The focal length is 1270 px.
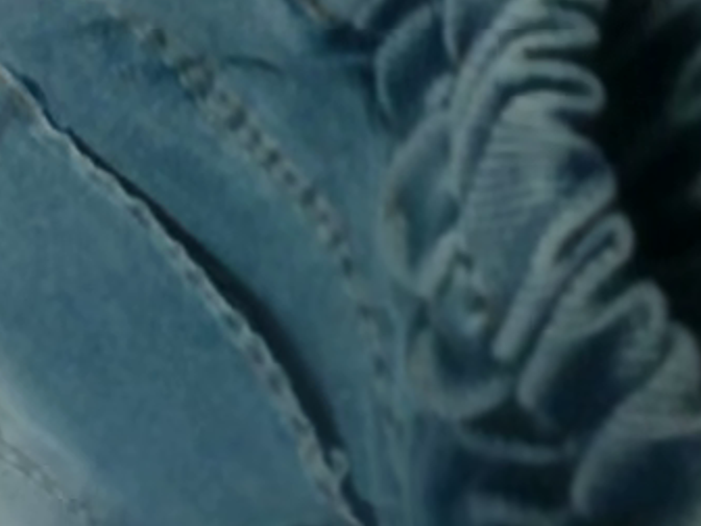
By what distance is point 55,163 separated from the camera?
222 millimetres

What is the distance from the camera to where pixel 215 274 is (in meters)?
0.211

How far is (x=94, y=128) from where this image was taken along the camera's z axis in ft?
0.675

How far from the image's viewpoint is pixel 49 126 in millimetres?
214

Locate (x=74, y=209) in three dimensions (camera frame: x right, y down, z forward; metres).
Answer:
(-0.051, -0.010, 0.229)

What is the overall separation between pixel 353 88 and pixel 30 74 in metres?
0.076

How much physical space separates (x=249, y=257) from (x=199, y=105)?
1.21 inches

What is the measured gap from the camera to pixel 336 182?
170 mm

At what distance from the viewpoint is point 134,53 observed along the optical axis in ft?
0.601

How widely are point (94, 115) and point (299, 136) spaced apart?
0.157ft

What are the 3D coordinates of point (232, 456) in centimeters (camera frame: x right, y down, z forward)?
(-2.3, 3.8, 24.5)

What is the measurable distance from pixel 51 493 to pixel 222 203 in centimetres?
14.7

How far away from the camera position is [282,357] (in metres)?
0.214

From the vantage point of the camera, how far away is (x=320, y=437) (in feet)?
0.709

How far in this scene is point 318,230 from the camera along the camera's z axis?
0.602ft

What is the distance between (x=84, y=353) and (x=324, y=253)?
0.308ft

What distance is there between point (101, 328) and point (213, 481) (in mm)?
39

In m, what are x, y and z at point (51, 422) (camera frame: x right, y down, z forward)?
(-0.070, 0.038, 0.292)
